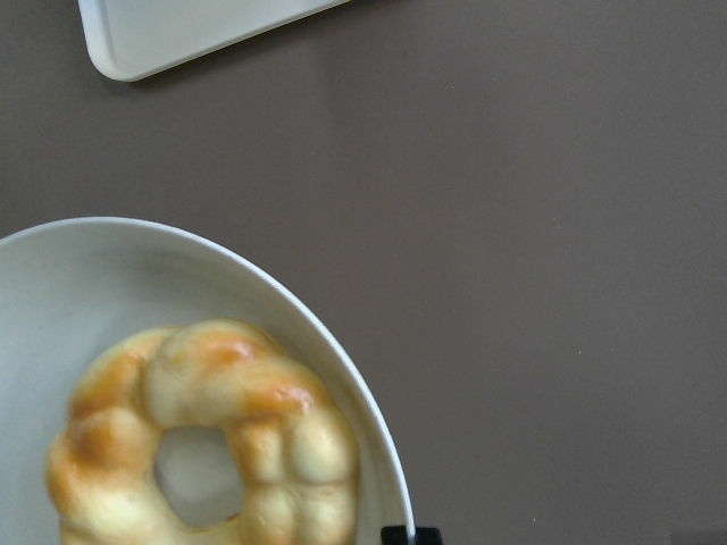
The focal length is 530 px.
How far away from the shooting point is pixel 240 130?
378mm

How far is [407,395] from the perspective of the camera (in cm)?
34.8

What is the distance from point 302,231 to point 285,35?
0.456 feet

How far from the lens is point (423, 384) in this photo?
0.345 meters

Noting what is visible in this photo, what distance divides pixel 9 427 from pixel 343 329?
20.4 cm

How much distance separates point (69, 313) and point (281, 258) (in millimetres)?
193

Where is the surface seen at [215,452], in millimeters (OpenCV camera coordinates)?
(-50, 61, 177)

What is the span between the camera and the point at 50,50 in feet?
1.371

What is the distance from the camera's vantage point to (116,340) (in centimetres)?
18.6

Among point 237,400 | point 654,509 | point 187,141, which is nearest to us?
point 237,400

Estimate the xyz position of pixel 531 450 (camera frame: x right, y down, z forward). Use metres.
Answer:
(0.104, 0.113, 0.330)

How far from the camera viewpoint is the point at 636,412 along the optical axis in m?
0.316

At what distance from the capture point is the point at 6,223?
0.427 meters

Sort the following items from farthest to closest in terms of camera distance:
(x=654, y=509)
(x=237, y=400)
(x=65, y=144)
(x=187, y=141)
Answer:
(x=65, y=144), (x=187, y=141), (x=654, y=509), (x=237, y=400)

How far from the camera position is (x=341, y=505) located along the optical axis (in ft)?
0.517

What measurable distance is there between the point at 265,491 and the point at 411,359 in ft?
0.655

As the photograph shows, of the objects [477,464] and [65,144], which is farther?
[65,144]

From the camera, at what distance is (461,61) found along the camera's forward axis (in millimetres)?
343

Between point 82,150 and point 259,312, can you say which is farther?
point 82,150

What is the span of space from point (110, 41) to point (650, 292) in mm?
422

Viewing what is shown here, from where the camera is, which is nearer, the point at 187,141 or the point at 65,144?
the point at 187,141

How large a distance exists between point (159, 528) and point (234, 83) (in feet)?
0.995

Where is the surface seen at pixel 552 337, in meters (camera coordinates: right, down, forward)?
(0.117, 0.042, 0.327)
